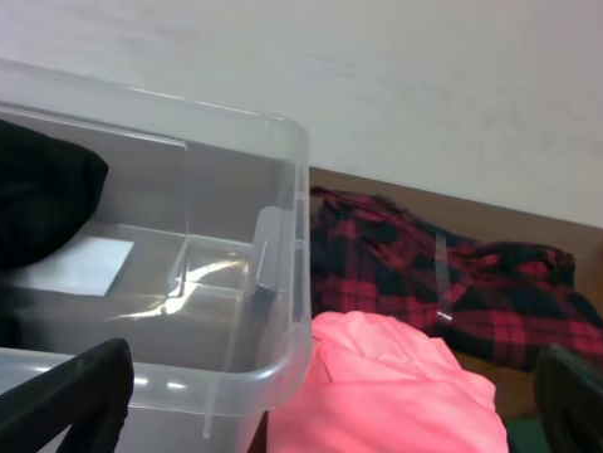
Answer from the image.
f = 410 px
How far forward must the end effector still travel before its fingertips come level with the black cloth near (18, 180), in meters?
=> about 0.200 m
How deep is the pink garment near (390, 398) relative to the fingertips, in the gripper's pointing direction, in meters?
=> about 0.109 m
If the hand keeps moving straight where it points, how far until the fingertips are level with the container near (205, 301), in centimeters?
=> about 20.3 cm
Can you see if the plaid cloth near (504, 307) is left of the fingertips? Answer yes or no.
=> no
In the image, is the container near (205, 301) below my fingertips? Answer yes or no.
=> no
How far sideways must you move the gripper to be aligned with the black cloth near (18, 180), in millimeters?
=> left: 224 mm
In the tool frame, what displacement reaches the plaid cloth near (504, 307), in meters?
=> right: 0.150 m, down: 0.144 m, forward: 0.225 m
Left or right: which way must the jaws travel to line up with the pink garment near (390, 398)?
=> right
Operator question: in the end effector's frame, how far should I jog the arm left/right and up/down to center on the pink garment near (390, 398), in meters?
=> right: 0.035 m, down: 0.127 m
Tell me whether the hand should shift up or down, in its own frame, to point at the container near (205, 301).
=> down
